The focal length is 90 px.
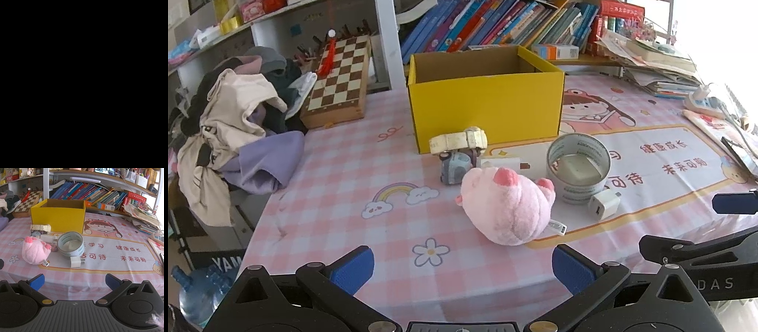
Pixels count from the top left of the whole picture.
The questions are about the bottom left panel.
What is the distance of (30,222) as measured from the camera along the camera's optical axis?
470 mm

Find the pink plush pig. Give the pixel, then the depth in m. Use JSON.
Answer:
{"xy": [34, 250], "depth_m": 0.221}

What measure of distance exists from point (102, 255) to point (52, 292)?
0.678ft

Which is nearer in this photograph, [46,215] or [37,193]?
[46,215]

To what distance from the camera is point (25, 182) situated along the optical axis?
69.9 cm

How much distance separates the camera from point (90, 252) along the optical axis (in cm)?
33.6

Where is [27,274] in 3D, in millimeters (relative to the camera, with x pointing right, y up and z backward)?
(-155, -69, -232)

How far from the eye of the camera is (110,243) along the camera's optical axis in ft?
1.31

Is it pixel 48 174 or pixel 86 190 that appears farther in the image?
pixel 86 190

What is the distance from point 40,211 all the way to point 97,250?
285mm

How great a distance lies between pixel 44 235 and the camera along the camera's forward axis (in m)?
0.32

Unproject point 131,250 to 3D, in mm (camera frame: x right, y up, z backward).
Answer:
(222, 1, -384)

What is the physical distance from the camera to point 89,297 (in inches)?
10.06

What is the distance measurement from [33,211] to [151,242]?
2.105ft

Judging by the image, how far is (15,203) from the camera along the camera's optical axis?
53.0cm

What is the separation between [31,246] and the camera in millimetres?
220

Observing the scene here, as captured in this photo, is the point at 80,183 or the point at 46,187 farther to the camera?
the point at 80,183

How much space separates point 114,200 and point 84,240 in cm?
55.3
